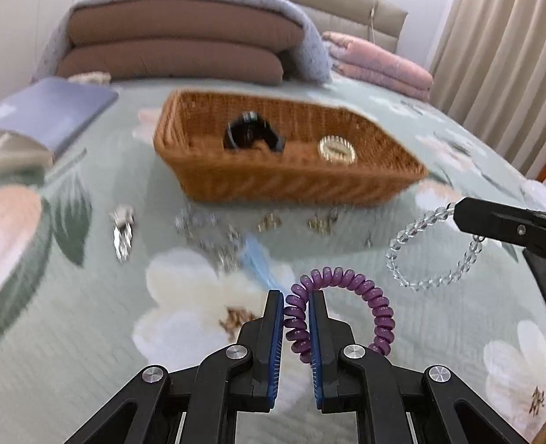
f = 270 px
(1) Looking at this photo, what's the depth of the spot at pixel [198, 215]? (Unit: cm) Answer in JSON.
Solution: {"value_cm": 24.0}
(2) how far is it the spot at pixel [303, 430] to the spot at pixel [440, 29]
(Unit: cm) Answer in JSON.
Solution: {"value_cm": 272.1}
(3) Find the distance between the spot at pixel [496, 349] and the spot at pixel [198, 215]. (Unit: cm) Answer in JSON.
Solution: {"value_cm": 31.3}
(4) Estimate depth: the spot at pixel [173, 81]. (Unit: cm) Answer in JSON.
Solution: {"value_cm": 56.9}
